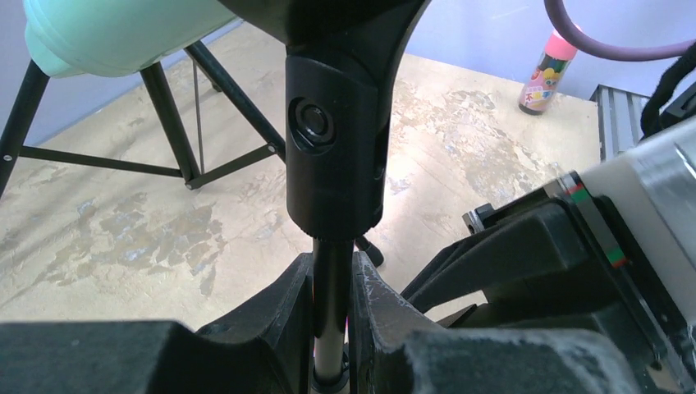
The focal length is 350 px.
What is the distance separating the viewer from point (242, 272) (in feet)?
1.166

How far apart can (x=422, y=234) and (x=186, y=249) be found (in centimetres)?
25.5

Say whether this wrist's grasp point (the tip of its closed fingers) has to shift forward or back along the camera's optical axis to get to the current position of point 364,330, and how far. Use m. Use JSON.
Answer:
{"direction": "back", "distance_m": 0.074}

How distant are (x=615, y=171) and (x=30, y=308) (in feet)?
1.461

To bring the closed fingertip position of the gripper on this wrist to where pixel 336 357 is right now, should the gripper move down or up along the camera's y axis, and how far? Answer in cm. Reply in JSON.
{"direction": "down", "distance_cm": 2.5}

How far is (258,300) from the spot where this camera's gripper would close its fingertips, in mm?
57

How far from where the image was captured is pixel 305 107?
0.231ft

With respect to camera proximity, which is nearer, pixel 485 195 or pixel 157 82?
pixel 157 82

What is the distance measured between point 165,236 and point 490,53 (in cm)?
62.7

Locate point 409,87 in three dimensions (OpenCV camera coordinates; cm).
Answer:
(9.7, -19.4, 60.5)

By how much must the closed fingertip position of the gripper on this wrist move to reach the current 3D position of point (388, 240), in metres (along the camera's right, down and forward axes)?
(0.047, 0.020, 0.243)

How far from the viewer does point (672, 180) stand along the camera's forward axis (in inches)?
4.01

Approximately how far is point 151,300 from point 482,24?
665 millimetres

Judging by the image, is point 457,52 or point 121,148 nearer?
point 121,148

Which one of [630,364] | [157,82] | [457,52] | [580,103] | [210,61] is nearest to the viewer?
[630,364]

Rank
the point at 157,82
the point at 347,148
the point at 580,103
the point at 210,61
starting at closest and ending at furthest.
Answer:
the point at 347,148, the point at 210,61, the point at 157,82, the point at 580,103

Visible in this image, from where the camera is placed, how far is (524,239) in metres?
0.129

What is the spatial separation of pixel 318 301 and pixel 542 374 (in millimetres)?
82

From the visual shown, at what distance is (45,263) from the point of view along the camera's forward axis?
0.350 meters

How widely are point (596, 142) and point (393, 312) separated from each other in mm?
585

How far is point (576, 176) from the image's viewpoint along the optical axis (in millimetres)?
129

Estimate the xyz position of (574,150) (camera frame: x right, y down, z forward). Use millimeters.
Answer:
(326, -73, 515)

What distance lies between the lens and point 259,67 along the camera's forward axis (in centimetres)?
62.3

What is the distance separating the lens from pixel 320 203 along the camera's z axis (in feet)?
0.269

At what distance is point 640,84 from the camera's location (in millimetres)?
604

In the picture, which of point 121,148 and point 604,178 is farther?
point 121,148

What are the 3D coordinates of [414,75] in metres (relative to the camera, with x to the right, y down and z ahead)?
(0.111, -0.225, 0.635)
